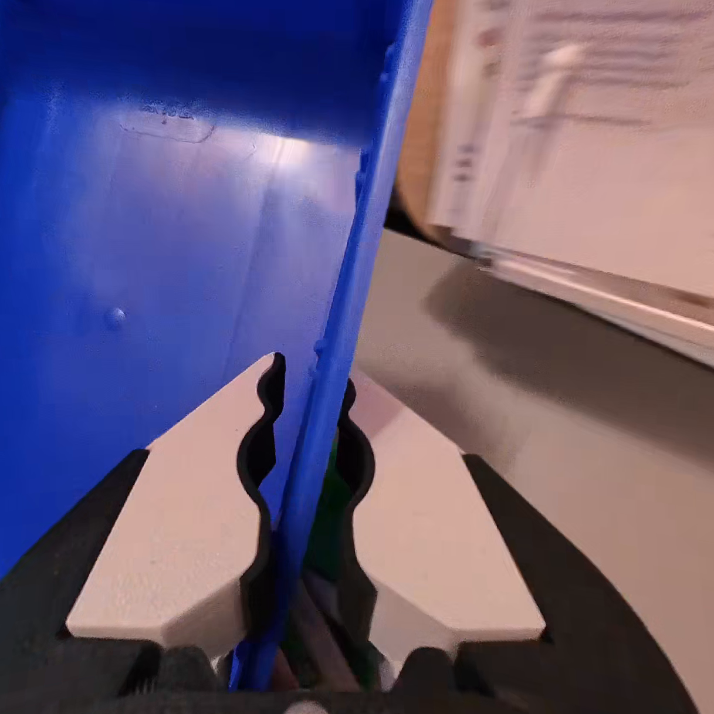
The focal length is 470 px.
Question: Judging by depth only, is the surface at (673, 176) nearer to the viewer than the surface at (435, 564)?
[A] Yes
[B] No
Answer: B

Question: How far from the camera would you say the surface at (69, 569) is?
[A] 137 mm
[B] 63 mm
Answer: B

Question: Please compute the straight-line distance between the surface at (193, 42) and the surface at (69, 569).
[A] 336 mm
[B] 222 mm
Answer: B

Question: The surface at (5, 491): less than 400 mm from camera?
[A] Yes
[B] No
Answer: A

Question: What's the distance to the surface at (196, 450) from the camera position?
[A] 89 mm
[B] 58 mm
[C] 136 mm
Answer: A

Question: In this picture, how far from the camera is the surface at (193, 42)?
[A] 209 mm
[B] 77 mm
[C] 345 mm
[D] 127 mm
Answer: A

Question: distance camera the surface at (90, 567)
[A] 64 mm
[B] 101 mm
[C] 40 mm
[D] 25 mm
Answer: A

